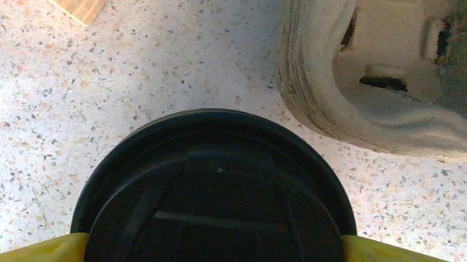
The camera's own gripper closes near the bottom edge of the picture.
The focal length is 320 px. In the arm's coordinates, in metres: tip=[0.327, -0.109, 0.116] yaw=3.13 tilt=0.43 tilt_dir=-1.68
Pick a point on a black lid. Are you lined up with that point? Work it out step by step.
Black lid: pixel (204, 211)
Where the gripper would land: (213, 251)
Error right in the picture ≈ -0.003 m
Error up in the picture ≈ 0.016 m
Picture right, in the arm's axes = (cos(yaw), sin(yaw)) = (cos(3.13), sin(3.13)) = (-1.000, 0.012)
Picture up, in the arm's axes = (-sin(yaw), cos(yaw)) = (-0.012, -1.000)
Move = error right × picture right + error up × picture up = -0.003 × (-1.000, 0.012) + 0.016 × (-0.012, -1.000) = (0.003, -0.016) m
Target = tip + move = (0.327, -0.109) + (0.003, -0.016) = (0.330, -0.125) m
Length of the move = √(0.003² + (-0.016)²) = 0.016 m
Lined up (within 0.02 m)? 0.016 < 0.02, so yes
